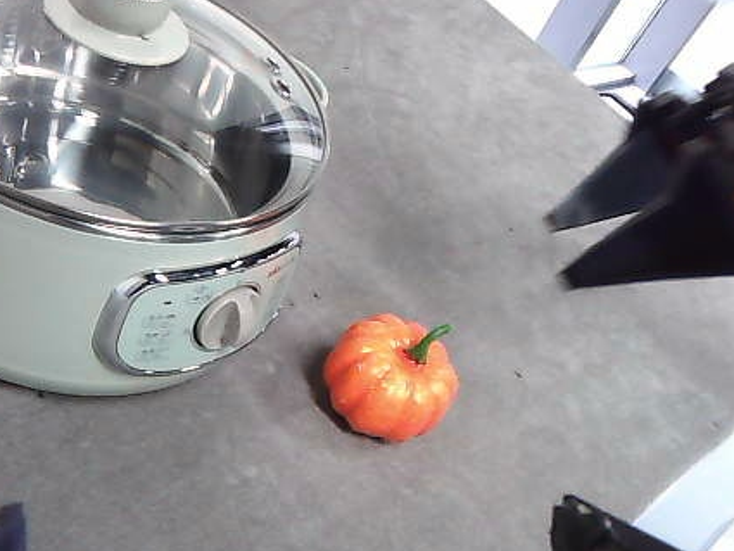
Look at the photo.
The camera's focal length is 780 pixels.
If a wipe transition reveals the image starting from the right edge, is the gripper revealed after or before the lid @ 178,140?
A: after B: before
B
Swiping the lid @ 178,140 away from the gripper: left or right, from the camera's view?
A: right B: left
B
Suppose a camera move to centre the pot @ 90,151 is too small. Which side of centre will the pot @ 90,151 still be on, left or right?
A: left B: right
A
